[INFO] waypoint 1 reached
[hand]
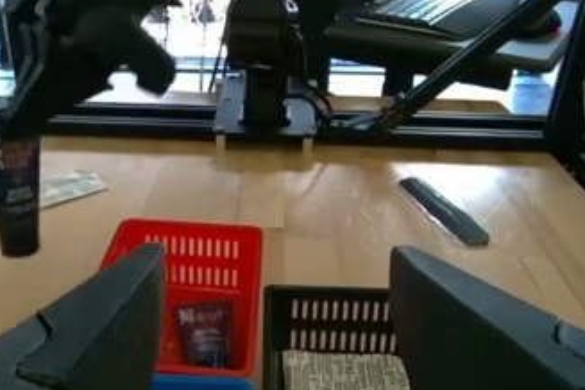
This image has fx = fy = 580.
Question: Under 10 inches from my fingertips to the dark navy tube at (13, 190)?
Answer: Nope

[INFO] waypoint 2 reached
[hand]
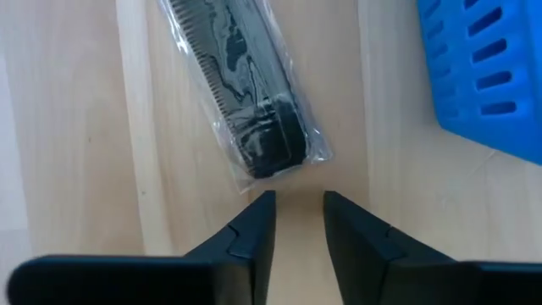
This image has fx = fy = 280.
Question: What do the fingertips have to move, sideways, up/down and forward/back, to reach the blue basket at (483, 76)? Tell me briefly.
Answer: 1.8 inches to the right, 2.0 inches up and 0.9 inches back in the gripper frame.

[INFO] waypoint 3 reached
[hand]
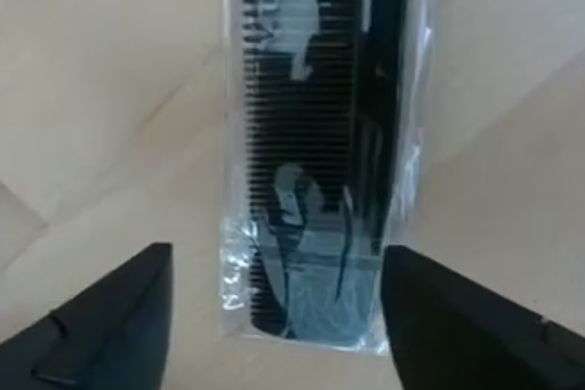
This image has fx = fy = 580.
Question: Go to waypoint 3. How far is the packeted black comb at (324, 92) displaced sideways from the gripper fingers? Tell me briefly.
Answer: Maybe 0.3 inches to the right.

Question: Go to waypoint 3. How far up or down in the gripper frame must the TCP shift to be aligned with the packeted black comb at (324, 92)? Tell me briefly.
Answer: Nudge it 1.3 inches up.

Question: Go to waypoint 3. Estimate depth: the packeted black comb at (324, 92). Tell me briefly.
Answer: The camera is 4.0 inches from the packeted black comb at (324, 92).

